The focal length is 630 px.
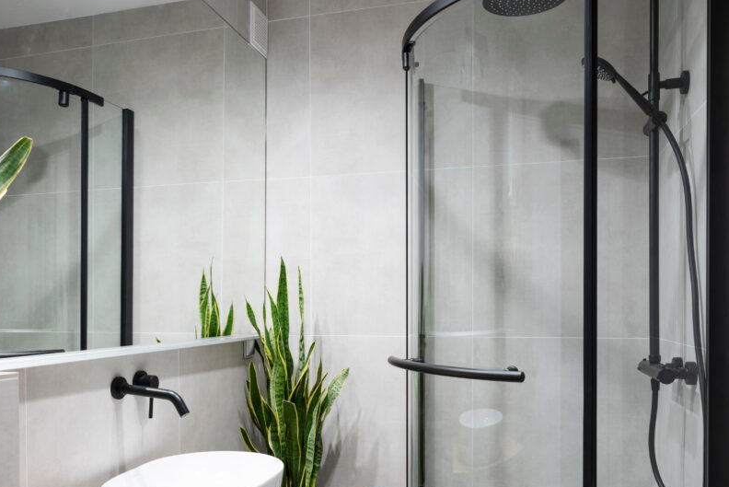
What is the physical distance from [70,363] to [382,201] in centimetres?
136

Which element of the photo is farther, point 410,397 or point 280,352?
point 280,352

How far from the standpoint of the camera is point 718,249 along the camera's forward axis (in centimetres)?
139

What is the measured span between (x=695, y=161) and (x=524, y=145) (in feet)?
1.19

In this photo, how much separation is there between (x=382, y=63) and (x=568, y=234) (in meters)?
1.34

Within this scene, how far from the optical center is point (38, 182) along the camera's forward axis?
4.48 feet

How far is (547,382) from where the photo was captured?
56.8 inches

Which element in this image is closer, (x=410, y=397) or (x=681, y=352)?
(x=681, y=352)

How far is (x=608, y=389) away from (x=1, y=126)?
4.58ft

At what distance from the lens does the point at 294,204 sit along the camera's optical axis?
258cm

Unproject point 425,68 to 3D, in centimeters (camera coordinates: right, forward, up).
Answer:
(17, 174, 48)

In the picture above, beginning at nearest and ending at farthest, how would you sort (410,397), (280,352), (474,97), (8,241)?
(8,241)
(474,97)
(410,397)
(280,352)

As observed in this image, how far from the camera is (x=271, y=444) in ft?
7.41

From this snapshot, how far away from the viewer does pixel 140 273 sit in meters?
1.76

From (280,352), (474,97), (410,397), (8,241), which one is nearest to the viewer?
(8,241)

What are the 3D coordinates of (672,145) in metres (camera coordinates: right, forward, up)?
(0.68, 1.42, 0.22)

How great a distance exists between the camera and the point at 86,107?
1548 mm

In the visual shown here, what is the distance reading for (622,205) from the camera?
55.0 inches

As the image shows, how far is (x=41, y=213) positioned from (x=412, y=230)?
0.97m

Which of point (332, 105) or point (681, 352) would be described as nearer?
point (681, 352)

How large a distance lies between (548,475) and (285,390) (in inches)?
43.2

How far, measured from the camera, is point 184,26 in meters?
2.04

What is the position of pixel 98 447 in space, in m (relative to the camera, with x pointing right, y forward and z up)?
(-0.65, 1.52, -0.50)
